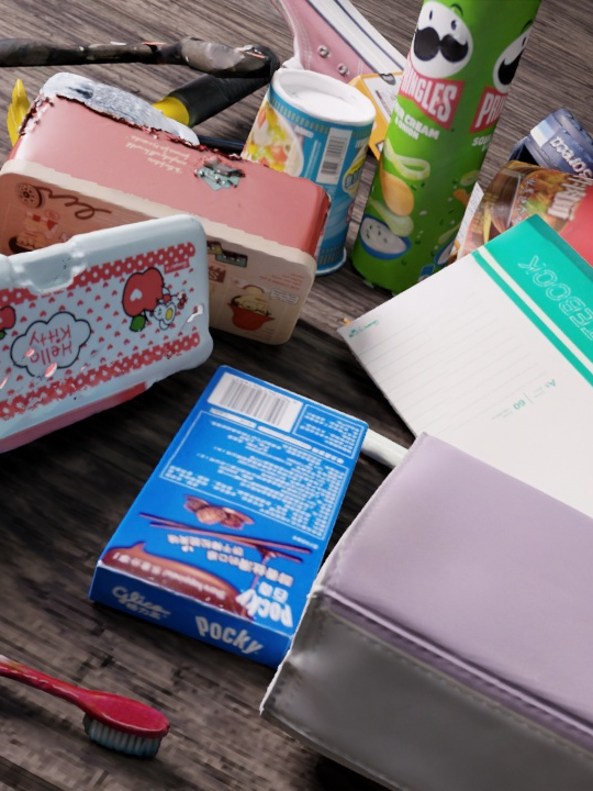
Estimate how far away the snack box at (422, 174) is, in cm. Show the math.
Edge pixels: (419, 73), (419, 275)
Real span ≈ 15.6 cm
Apparent span = 275 - 73 = 202 px
Focal length ≈ 1010 px
Depth = focal length · real span / apparent span = 1010 · 15.6 / 202 = 78.0 cm
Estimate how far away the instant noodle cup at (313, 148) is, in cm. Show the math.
Edge pixels: (355, 88), (317, 274)
Real span ≈ 12.6 cm
Apparent span = √((355 - 317)² + (274 - 88)²) = 190 px
Depth = focal length · real span / apparent span = 1010 · 12.6 / 190 = 67.0 cm
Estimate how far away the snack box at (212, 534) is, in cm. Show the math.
Edge pixels: (276, 387), (181, 634)
Real span ≈ 12.3 cm
Apparent span = √((276 - 181)² + (634 - 387)²) = 265 px
Depth = focal length · real span / apparent span = 1010 · 12.3 / 265 = 46.9 cm
